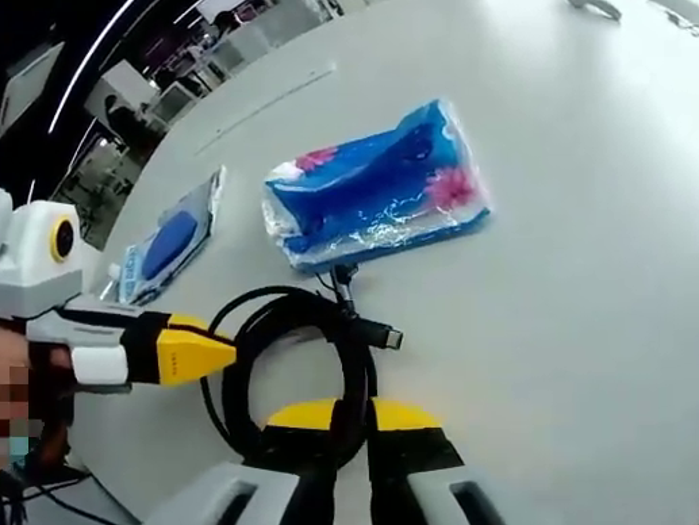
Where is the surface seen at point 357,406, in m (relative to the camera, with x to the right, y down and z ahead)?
(0.004, 0.068, 0.123)

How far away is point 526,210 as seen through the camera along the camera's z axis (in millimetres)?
138

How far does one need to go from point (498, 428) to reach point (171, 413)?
0.792 ft

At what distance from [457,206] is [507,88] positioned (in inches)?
6.09

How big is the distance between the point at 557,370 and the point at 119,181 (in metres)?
5.008

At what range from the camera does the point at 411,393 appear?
12.2 centimetres

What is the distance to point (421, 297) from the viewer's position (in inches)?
5.65

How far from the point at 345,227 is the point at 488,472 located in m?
0.159

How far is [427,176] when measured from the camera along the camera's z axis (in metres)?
0.167

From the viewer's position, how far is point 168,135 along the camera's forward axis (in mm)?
848

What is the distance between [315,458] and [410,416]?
0.038 metres

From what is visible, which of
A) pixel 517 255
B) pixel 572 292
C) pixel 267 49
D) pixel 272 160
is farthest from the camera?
pixel 267 49

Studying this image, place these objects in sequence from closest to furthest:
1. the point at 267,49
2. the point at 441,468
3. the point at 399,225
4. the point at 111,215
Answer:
the point at 441,468
the point at 399,225
the point at 267,49
the point at 111,215

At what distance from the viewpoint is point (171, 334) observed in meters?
0.130

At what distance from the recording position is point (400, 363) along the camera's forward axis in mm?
131

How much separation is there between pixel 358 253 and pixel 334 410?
9.8 cm

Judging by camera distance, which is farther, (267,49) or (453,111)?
(267,49)

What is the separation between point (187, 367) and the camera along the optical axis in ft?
0.421

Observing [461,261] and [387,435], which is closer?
[387,435]

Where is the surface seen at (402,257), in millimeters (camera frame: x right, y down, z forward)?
(30, -3, 160)

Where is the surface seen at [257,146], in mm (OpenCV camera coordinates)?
(-116, -147, 327)

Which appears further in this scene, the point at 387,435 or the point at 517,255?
the point at 517,255

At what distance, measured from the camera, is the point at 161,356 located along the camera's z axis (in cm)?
11.9
